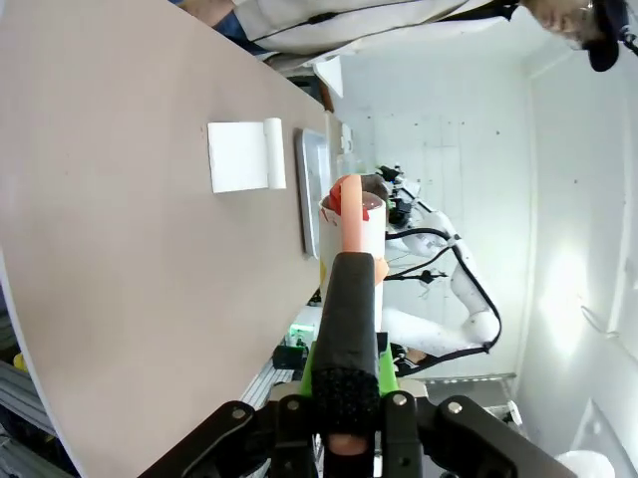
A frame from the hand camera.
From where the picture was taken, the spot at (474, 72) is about 328.1 centimeters away.
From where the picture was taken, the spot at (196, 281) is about 45.8 centimeters away.
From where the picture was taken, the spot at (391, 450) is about 8.0 centimeters away.
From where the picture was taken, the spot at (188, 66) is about 42.8 centimeters away.
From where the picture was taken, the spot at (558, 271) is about 279.4 centimeters away.
